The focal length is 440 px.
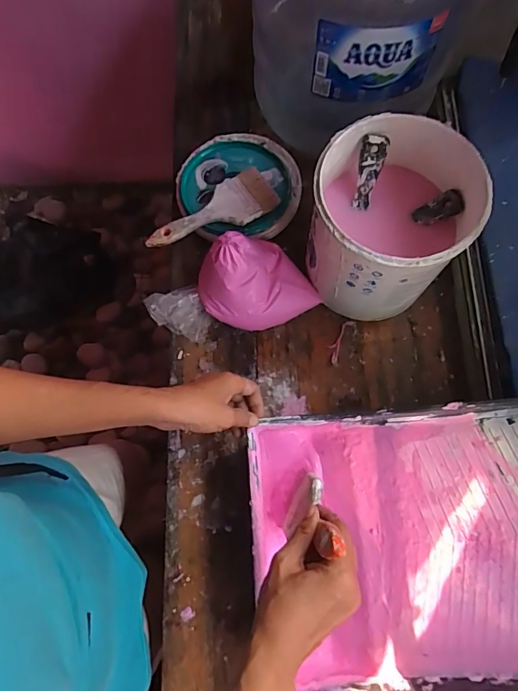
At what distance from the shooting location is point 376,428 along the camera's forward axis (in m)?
0.522

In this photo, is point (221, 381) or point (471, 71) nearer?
point (221, 381)

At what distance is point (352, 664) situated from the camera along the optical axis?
1.555 feet

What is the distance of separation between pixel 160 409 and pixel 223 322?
214mm

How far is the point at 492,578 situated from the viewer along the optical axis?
18.15 inches

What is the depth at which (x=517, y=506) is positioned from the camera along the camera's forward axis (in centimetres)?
47.5

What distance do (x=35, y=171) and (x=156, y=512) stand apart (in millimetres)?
1097

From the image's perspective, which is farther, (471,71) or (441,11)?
(471,71)

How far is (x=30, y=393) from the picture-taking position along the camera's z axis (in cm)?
35.0

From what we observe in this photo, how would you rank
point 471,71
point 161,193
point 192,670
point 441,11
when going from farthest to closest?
point 161,193, point 471,71, point 192,670, point 441,11

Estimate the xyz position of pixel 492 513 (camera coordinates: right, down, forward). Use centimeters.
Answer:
(25.4, 18.3, 47.7)

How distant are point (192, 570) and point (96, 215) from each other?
4.268 feet

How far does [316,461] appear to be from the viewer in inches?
21.37

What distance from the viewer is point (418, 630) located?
45.7 centimetres

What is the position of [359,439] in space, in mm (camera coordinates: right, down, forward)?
(120, 111, 522)

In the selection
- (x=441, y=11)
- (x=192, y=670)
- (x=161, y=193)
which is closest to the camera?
(x=441, y=11)

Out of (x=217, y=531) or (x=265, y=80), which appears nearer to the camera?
(x=217, y=531)

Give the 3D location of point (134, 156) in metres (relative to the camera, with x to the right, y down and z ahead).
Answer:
(-0.382, -0.579, 1.348)

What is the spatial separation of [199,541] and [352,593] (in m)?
0.242

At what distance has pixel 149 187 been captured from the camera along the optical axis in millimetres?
1497

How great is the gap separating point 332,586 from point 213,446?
0.257 m

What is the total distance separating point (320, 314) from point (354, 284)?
0.106 metres

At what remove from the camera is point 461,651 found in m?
0.448
